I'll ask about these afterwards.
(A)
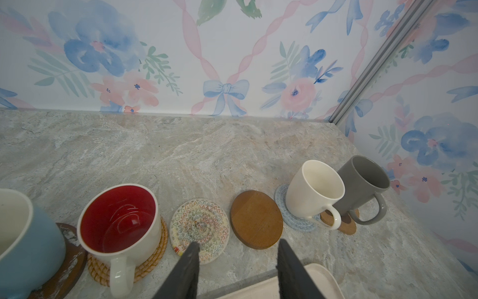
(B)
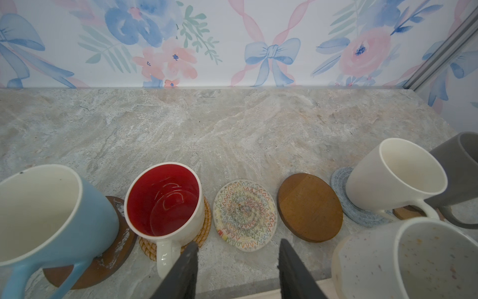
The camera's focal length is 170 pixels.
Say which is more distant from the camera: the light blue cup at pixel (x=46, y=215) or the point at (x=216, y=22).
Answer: the point at (x=216, y=22)
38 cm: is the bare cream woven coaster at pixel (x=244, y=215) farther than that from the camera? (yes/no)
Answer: no
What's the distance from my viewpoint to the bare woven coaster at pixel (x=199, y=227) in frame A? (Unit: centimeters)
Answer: about 29.5 cm
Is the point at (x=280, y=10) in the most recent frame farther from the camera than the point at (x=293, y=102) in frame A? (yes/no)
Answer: no
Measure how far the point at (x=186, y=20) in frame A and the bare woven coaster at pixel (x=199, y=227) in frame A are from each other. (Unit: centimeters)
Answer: about 40.7 cm
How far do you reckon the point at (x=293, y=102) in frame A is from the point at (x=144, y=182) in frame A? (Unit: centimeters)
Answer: about 54.0 cm
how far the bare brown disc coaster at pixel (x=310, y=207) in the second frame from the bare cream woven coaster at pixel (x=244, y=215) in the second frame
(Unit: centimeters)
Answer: about 11.0 cm
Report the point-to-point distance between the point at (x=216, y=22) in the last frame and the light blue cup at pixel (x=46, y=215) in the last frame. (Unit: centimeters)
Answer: about 41.3 cm
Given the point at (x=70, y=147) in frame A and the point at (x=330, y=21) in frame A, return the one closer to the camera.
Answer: the point at (x=70, y=147) in frame A
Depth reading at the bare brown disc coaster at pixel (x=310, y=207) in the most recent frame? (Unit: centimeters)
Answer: about 28.1 cm
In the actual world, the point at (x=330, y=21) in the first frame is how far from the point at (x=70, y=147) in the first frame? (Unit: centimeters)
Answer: about 69.0 cm
